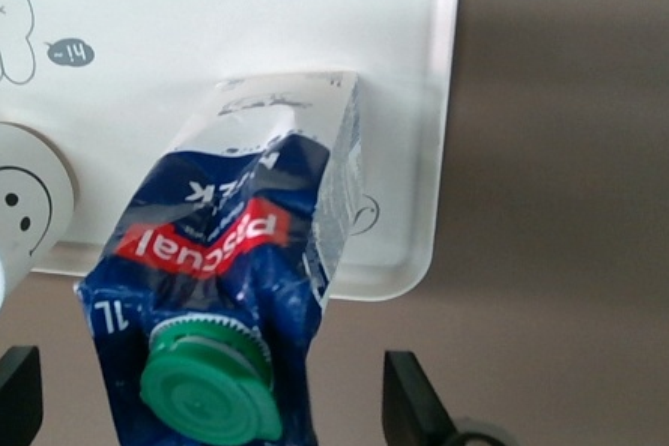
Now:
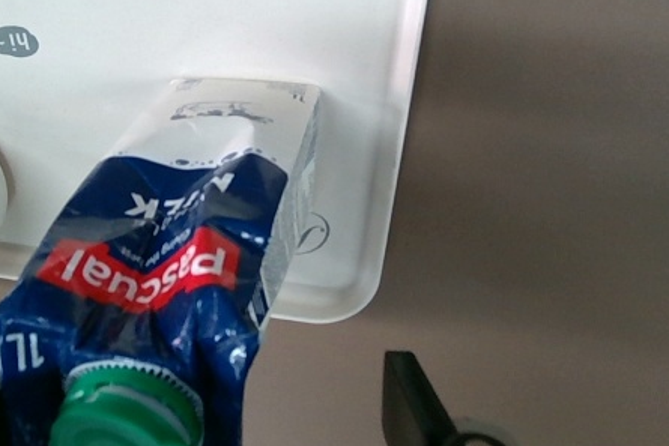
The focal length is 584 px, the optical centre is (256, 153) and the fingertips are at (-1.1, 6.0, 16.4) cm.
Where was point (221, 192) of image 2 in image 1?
[268, 169]
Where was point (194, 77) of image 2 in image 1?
[238, 77]
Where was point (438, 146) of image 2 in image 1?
[480, 124]
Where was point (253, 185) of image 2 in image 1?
[297, 160]
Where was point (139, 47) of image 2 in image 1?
[186, 49]
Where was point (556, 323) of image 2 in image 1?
[608, 293]
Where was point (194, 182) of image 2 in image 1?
[245, 166]
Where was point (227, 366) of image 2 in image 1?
[286, 310]
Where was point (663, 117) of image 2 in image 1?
out of view
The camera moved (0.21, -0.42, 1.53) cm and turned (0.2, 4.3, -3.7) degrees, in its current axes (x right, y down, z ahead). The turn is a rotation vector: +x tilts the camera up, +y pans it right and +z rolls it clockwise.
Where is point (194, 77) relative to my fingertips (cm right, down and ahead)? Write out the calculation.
Match in image 1: (238, 77)
Lens distortion: small
Without the rotation = (238, 77) rotated by (-0.2, -4.3, 3.7) degrees = (199, 76)
Parallax in x = 199 - 194 = 5 px, too small to triangulate
Depth ≈ 29.2 cm
Right of the camera = (x - centre x) × depth / focal length = (194 - 256) × 29.2 / 584 = -3.1 cm
Down from the camera = (y - centre y) × depth / focal length = (77 - 153) × 29.2 / 584 = -3.8 cm
From the fingertips = (right, down, depth) - fingertips = (-3.1, -3.8, 29.2) - (-1.1, 6.0, 16.4) = (-2.0, -9.8, 12.8) cm
Between the fingers? no
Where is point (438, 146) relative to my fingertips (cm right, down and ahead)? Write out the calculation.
Match in image 1: (480, 124)
Lens distortion: small
Without the rotation = (480, 124) rotated by (-0.2, -4.3, 3.7) degrees = (432, 140)
Parallax in x = 432 - 438 = -6 px, too small to triangulate
Depth ≈ 28.8 cm
Right of the camera = (x - centre x) × depth / focal length = (438 - 256) × 28.8 / 584 = 9.0 cm
Down from the camera = (y - centre y) × depth / focal length = (146 - 153) × 28.8 / 584 = -0.3 cm
From the fingertips = (right, down, depth) - fingertips = (9.0, -0.3, 28.8) - (-1.1, 6.0, 16.4) = (10.1, -6.3, 12.4) cm
Between the fingers? no
